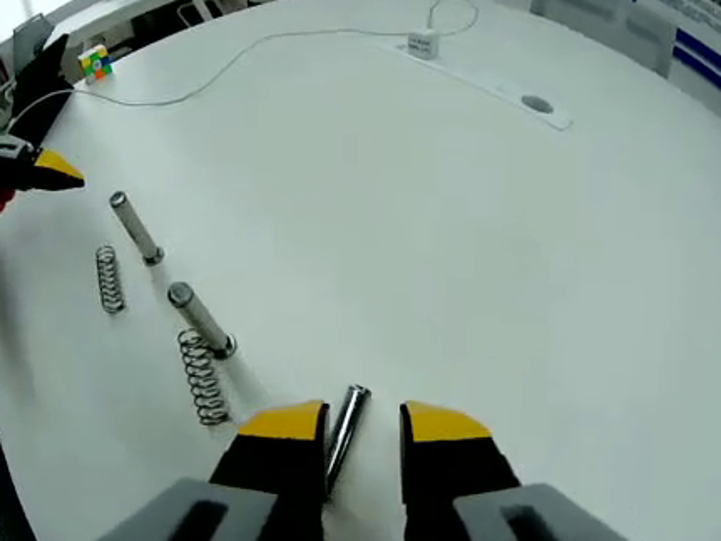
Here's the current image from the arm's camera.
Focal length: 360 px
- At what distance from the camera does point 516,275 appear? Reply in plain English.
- 8.1 inches from the camera.
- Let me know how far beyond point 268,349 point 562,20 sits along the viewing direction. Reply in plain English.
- Point 562,20 is 17.8 inches farther back.
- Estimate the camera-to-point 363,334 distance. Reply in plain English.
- Roughly 7.4 inches.
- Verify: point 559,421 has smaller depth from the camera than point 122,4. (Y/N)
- Y.
